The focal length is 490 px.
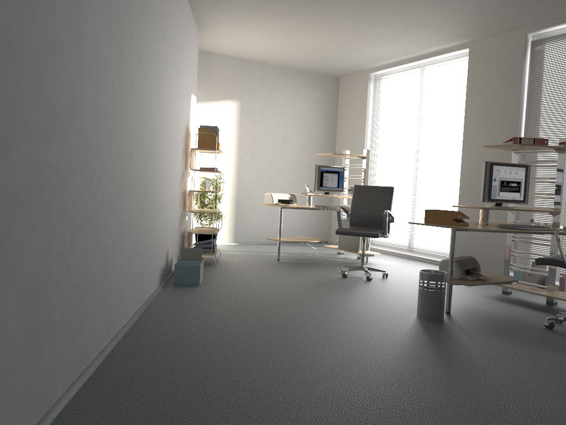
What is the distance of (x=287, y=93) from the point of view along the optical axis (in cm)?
834

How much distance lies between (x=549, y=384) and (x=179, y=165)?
4021 mm

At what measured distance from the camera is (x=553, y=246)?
4.59 metres

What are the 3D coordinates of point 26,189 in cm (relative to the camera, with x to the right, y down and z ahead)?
(-89, -8, 170)

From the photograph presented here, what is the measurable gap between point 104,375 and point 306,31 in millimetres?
5149

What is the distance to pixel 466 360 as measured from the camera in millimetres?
2944

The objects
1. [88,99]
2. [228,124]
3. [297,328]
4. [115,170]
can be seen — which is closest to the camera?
[88,99]

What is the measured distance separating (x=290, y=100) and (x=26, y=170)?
6.97 metres

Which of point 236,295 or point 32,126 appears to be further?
point 236,295

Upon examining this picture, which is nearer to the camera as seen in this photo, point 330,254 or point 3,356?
point 3,356

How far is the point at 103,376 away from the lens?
2.44 metres

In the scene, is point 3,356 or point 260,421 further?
point 260,421

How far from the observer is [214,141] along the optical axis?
5.94 meters

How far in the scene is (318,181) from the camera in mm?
6840

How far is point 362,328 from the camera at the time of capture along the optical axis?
350 centimetres

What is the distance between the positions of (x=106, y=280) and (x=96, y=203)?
0.49 meters

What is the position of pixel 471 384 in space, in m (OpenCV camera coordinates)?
(0.99, 0.90, 2.58)

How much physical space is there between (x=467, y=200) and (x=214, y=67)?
167 inches

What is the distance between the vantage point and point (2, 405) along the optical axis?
1.61 metres

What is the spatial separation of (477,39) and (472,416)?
5417 mm

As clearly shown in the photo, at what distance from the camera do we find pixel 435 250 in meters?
7.12

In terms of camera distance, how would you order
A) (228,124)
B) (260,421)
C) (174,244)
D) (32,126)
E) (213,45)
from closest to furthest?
1. (32,126)
2. (260,421)
3. (174,244)
4. (213,45)
5. (228,124)

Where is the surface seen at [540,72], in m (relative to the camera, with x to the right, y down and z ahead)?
(2.99, -1.63, 5.69)
